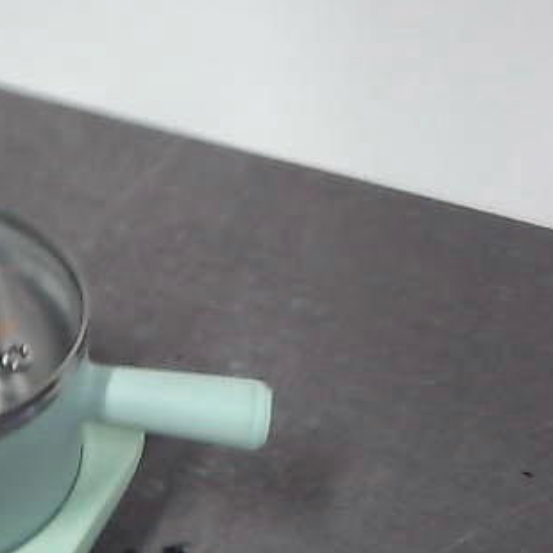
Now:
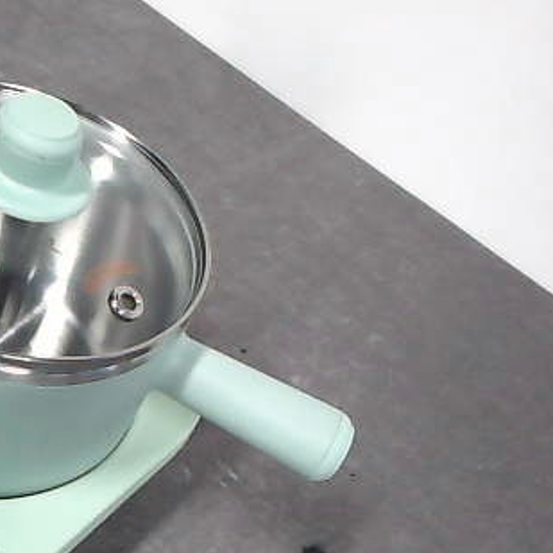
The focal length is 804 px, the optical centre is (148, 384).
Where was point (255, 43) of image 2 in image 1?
[101, 82]
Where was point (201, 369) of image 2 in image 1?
[114, 386]
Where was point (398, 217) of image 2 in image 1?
[285, 187]
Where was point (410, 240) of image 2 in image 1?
[303, 203]
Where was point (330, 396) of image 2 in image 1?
[271, 368]
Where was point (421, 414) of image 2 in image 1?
[361, 354]
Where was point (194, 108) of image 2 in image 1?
[66, 158]
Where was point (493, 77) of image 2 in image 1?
[318, 33]
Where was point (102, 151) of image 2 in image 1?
out of view
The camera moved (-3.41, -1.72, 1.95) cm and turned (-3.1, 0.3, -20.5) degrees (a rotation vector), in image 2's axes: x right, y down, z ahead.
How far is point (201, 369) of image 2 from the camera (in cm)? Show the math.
In image 1: (114, 386)
Lens distortion: small
Corrected for the turn = (114, 386) rotated by (3.1, -0.3, 20.5) degrees = (119, 331)
Shift in x = 119 - 201 = -82 px
Pixels from centre = 119 - 148 = -29 px
Depth = (focal length · move right - pixels from centre · move ahead) / shift = (804 · (-3.41) - (-29) · 1.95) / (-82) = (-2741.64 - (-56.55)) / (-82) = -2685.09 / (-82) = 32.7 cm
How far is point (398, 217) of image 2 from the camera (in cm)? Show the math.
In image 1: (285, 187)
Lens distortion: small
Corrected for the turn = (285, 187) rotated by (3.1, -0.3, 20.5) degrees = (351, 202)
Shift in x = 351 - 398 = -47 px
Pixels from centre = 351 - 148 = 203 px
Depth = (focal length · move right - pixels from centre · move ahead) / shift = (804 · (-3.41) - 203 · 1.95) / (-47) = (-2741.64 - 395.85) / (-47) = -3137.49 / (-47) = 66.8 cm
